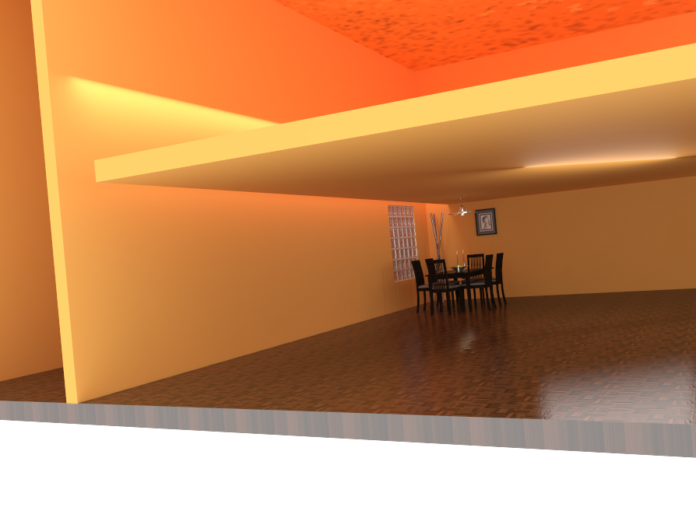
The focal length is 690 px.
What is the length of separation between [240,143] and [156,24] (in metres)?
2.70

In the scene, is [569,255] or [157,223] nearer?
[157,223]

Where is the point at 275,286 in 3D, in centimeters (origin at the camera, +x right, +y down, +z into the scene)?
(-85, 30, 808)

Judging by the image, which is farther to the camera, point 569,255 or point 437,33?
point 569,255

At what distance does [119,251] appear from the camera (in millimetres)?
6008

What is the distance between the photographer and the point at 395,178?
697 cm

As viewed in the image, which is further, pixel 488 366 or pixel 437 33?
pixel 437 33

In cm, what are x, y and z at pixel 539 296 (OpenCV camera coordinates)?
(319, 60, 1151)

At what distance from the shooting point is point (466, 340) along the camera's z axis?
708cm

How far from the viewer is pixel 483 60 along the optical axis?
11927mm

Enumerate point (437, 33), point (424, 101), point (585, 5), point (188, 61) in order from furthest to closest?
1. point (437, 33)
2. point (585, 5)
3. point (188, 61)
4. point (424, 101)

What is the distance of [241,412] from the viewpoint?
476 centimetres

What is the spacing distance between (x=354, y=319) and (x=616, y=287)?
4.46m

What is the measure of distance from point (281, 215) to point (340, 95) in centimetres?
252

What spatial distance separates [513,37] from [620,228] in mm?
3490

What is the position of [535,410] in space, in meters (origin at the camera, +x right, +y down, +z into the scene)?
(1.08, 0.87, 3.99)

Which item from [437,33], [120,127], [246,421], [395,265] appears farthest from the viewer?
[395,265]

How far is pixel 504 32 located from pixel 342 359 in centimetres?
652

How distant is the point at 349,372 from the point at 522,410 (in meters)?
2.07

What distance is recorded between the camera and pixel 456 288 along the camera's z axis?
9994 mm

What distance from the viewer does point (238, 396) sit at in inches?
204

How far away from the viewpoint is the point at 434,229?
12143mm

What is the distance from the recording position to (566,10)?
983 centimetres
